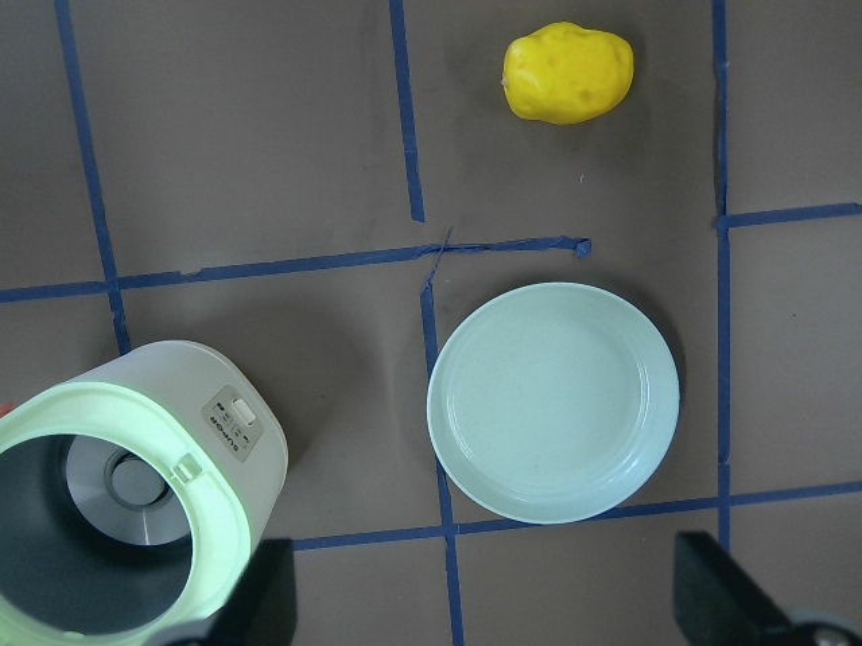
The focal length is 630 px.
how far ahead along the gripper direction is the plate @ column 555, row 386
About 34.6 centimetres

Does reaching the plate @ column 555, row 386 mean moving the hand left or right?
Right

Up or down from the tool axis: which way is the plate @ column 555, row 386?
Down

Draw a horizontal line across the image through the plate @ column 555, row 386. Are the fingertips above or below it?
Below

